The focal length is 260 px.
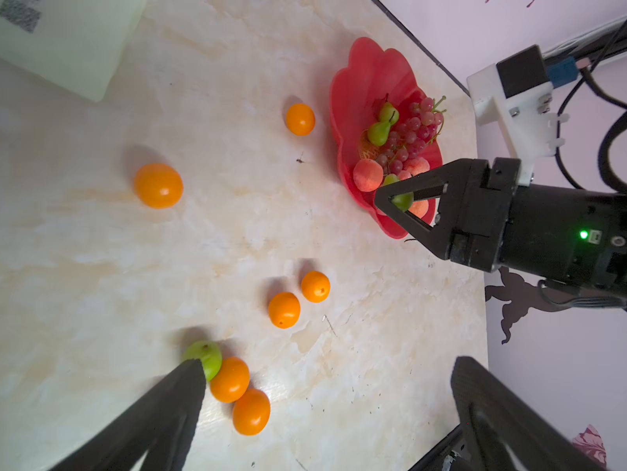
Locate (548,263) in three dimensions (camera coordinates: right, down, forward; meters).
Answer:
(0.145, 0.016, 0.156)

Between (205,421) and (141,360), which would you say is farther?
(205,421)

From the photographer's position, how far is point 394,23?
45.6 cm

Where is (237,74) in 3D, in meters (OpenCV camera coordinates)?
(-0.078, -0.155, 0.269)

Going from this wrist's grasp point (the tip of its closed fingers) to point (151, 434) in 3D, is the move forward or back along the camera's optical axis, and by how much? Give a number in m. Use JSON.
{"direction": "back", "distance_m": 0.022}

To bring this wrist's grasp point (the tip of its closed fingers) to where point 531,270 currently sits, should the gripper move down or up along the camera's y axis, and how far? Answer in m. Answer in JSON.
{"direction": "up", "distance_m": 0.026}

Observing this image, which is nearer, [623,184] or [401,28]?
[623,184]

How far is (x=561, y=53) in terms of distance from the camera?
0.580 m

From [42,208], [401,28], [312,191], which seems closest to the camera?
[42,208]

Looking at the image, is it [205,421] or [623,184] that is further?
[205,421]

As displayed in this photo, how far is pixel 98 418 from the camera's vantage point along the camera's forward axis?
19.6 centimetres

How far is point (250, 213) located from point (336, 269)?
0.434 ft

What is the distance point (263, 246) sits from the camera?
0.279 m

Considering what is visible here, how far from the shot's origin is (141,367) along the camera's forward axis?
8.34 inches

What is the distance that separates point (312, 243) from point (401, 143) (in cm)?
21.9

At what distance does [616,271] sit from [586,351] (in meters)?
0.633

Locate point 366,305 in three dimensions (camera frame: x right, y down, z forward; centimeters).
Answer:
(7.6, 9.2, 37.3)

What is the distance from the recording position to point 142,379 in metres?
0.212

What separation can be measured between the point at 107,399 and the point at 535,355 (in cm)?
82.0

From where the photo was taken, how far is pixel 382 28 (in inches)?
16.95

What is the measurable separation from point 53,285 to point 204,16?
246mm

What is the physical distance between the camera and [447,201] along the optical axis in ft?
0.577

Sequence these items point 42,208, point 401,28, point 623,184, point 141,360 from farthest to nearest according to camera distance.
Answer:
point 401,28 > point 141,360 > point 42,208 > point 623,184

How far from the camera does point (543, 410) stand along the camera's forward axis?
60.7cm

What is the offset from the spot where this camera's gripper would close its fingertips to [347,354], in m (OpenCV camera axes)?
(0.041, 0.097, 0.250)

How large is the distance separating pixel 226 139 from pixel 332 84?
128 millimetres

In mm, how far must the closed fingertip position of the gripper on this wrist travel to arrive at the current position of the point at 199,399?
46
